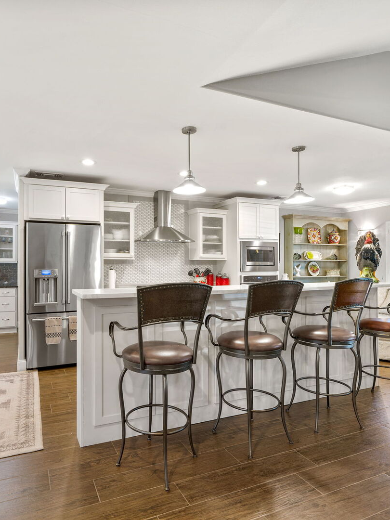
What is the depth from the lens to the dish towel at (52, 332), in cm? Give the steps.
Opposite edges: (53, 317), (53, 344)
Actual size across the view ≈ 34.1 cm
Size in the image = 344 - 317 = 27 px
Focal length ≈ 340 px
Distance = focal length · actual size / size in the image = 340 · 34.1 / 27 = 429.4 cm
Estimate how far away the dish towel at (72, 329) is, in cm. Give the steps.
Opposite edges: (72, 315), (72, 340)
Actual size across the view ≈ 32.7 cm
Size in the image = 340 - 315 = 25 px
Distance = focal length · actual size / size in the image = 340 · 32.7 / 25 = 444.7 cm
